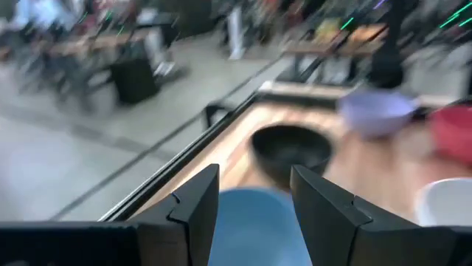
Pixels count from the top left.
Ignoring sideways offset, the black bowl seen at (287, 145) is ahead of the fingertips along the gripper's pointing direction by 0.34 meters.
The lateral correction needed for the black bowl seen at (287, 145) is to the right.
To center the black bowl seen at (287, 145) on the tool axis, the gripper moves 0.09 meters right and 0.12 meters down.
